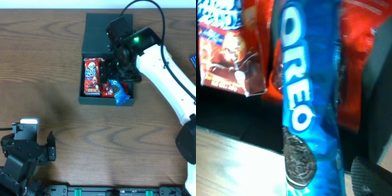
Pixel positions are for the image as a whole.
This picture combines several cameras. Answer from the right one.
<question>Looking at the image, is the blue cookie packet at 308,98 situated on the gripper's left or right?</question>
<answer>right</answer>
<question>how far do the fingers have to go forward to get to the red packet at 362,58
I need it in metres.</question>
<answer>0.096 metres</answer>
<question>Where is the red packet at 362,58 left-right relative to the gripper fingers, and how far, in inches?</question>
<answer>right: 3.3 inches</answer>
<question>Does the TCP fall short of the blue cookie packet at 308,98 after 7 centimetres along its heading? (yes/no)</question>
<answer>no</answer>
